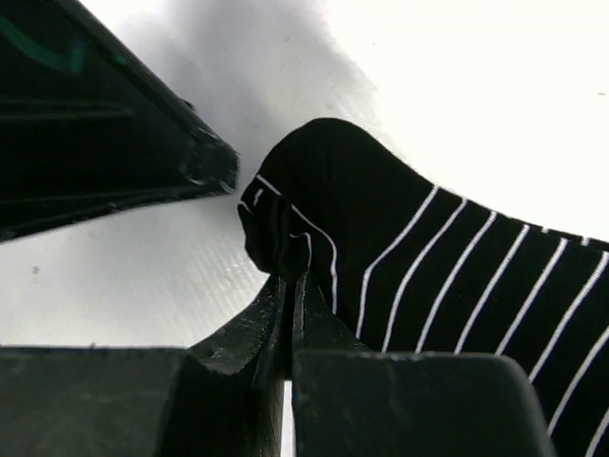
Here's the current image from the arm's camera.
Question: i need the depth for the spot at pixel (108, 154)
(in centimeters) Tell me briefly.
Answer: Around 9.3 centimeters.

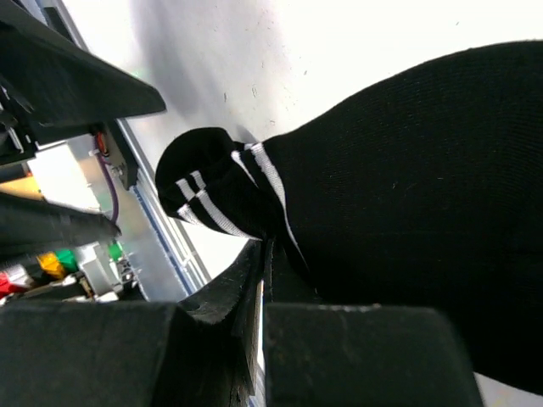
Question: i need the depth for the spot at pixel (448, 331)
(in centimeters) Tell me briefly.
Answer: Around 3.2 centimeters.

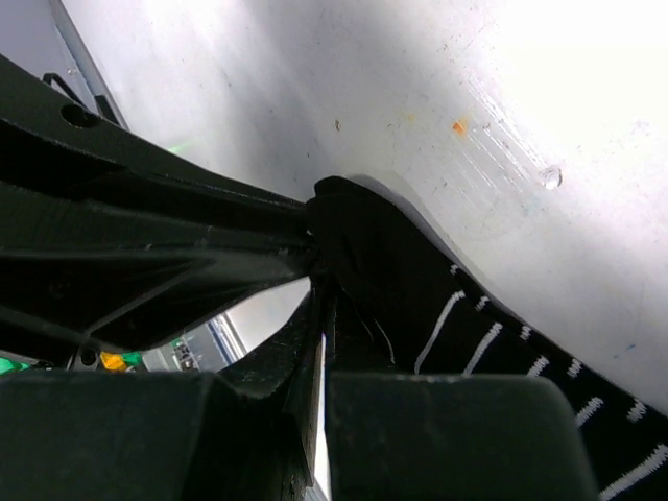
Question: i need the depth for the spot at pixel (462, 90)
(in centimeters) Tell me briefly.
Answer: Around 7.5 centimeters.

